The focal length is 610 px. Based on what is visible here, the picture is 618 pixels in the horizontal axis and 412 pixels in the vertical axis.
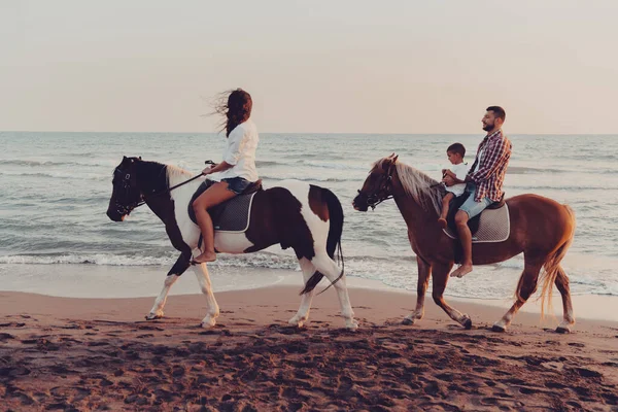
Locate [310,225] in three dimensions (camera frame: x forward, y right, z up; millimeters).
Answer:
(6074, 15, -191)

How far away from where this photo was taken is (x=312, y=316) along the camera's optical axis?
23.7 ft

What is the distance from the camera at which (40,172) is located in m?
30.9

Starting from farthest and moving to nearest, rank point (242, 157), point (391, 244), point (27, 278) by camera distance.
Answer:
point (391, 244) > point (27, 278) > point (242, 157)

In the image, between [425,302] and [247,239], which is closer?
[247,239]

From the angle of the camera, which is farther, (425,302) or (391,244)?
(391,244)

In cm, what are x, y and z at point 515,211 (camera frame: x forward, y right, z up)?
(639, 218, -6)

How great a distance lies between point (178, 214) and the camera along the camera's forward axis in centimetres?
636

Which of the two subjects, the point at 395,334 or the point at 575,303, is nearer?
the point at 395,334

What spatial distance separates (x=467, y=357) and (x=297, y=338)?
5.31 ft

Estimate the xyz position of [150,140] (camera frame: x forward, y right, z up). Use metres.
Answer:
(75.38, -19.67, 8.14)

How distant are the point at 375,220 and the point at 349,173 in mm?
16040

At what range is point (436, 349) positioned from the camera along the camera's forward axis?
5.53m

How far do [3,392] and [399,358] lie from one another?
310cm

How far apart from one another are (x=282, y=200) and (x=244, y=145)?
26.4 inches

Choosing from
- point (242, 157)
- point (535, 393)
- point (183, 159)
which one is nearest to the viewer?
point (535, 393)

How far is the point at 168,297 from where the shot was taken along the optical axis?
8406mm

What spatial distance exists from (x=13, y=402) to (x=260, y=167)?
1240 inches

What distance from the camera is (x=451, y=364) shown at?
5109 mm

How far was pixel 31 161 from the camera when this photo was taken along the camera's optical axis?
38.0 metres

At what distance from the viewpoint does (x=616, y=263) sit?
11.0m

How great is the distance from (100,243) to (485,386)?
10.00 meters

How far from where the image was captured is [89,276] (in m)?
9.84
